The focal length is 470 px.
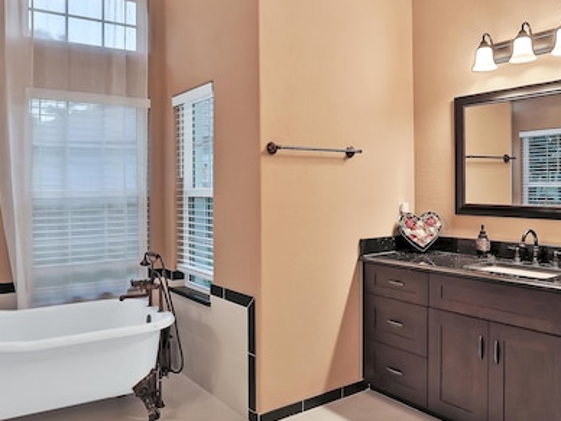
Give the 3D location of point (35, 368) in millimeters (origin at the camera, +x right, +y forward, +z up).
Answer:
(-1205, 2198, -774)

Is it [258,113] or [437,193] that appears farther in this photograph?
[437,193]

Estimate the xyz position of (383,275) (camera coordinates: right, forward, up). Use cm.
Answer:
(63, 298, -40)

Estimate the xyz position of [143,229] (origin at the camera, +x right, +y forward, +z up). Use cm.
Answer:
(-98, 323, -13)

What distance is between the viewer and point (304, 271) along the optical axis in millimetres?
2785

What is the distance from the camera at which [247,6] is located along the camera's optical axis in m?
2.61

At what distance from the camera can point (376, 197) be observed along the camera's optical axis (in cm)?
318

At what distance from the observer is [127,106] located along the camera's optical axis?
3137mm

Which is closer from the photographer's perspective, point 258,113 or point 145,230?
point 258,113

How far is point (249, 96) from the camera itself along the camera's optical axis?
8.63 feet

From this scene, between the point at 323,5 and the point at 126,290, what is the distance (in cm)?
228

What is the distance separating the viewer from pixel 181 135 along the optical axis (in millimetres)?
3339

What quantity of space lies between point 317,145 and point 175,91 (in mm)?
1212

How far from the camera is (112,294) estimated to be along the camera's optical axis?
3158mm

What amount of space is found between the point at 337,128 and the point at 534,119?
112 centimetres

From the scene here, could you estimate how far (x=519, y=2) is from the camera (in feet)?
9.40

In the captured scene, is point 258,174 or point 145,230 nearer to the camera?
point 258,174

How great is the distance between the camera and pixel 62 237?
9.62 feet

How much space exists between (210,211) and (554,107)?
210cm

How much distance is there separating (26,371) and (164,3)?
107 inches

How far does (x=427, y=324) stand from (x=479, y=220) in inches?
32.6
